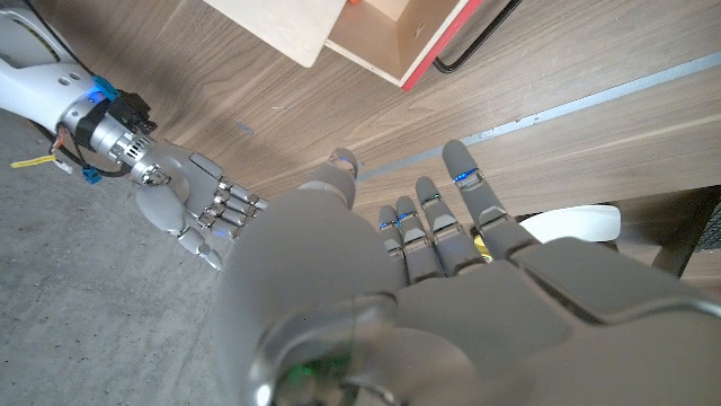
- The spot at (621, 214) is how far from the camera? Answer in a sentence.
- From the lens, the spot at (621, 214) is about 59.6 cm away.
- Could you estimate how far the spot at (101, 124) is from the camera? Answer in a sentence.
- Measured from the camera, the spot at (101, 124) is 27.2 cm away.
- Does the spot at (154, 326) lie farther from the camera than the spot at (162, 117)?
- yep
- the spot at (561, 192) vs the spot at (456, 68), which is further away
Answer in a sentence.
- Between the spot at (561, 192) and the spot at (456, 68), the greater distance from the camera belongs to the spot at (561, 192).
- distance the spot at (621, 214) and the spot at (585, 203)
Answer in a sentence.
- Between the spot at (621, 214) and the spot at (585, 203), the distance is 18.0 cm.
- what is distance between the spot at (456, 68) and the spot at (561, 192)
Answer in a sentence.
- The 3D distance between the spot at (456, 68) and the spot at (561, 192) comes to 35.1 cm.
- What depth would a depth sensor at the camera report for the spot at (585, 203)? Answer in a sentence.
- Along the camera's viewing axis, the spot at (585, 203) is 51.4 cm out.
